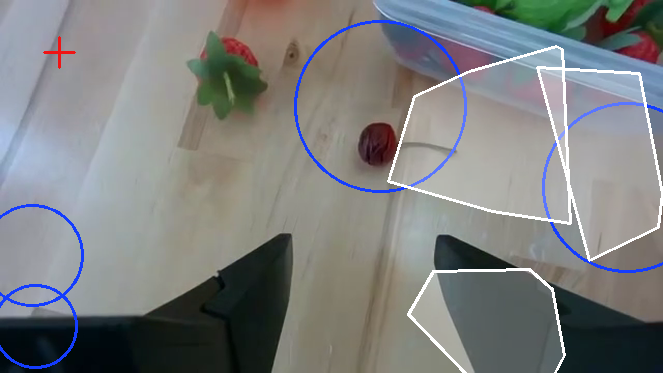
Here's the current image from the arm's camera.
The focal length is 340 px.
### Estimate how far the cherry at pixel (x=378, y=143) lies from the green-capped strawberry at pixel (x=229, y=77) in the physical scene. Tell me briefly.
Somewhere around 0.079 m.

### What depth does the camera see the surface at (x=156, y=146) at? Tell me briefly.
Approximately 0.183 m.

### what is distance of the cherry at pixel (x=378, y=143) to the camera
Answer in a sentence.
Its depth is about 0.162 m.

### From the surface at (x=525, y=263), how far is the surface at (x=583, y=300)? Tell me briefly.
~0.111 m

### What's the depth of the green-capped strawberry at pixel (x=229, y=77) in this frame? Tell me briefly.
Depth: 0.162 m.

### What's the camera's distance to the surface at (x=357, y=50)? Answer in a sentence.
It's roughly 0.192 m from the lens.

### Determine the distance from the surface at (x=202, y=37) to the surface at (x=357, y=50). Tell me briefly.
Approximately 0.092 m.

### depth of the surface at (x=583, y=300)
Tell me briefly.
Roughly 0.064 m.

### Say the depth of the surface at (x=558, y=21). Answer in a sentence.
Its depth is about 0.158 m.

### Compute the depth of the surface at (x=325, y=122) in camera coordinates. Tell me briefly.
About 0.183 m.

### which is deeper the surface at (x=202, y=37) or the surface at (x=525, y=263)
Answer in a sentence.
The surface at (x=202, y=37) sits farther back.

